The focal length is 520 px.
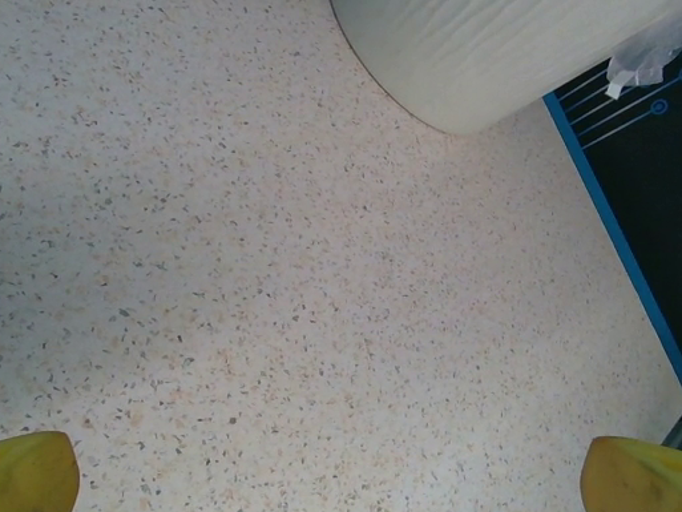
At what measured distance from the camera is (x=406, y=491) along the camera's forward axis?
300 mm

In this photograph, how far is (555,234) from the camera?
1.772 feet

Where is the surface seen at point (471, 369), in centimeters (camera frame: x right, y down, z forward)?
(9.5, 8.2, 37.8)

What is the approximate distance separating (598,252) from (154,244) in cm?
50.6

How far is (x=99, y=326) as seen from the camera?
229 mm

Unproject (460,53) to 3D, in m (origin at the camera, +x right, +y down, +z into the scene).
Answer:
(0.092, -0.156, 0.408)

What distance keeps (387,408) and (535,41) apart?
0.933ft

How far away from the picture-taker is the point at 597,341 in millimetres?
510

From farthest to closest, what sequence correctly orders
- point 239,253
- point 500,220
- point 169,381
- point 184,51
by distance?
point 500,220, point 184,51, point 239,253, point 169,381

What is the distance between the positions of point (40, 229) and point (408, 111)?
32.1 cm

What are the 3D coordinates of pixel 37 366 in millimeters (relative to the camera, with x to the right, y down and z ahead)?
(-126, 46, 207)

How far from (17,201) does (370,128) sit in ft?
0.858

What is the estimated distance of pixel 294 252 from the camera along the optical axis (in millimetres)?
317

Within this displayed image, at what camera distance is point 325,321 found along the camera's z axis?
31.1cm

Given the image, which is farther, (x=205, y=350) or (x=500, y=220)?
(x=500, y=220)

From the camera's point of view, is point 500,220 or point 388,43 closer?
point 388,43

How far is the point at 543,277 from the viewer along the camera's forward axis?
49.2cm

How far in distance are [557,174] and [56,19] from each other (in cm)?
51.7

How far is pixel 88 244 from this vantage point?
0.240 metres

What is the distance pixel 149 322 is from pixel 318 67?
0.811ft

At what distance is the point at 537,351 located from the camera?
1.443 feet

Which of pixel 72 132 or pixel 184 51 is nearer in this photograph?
pixel 72 132

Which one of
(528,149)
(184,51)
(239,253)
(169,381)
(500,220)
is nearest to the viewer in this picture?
(169,381)
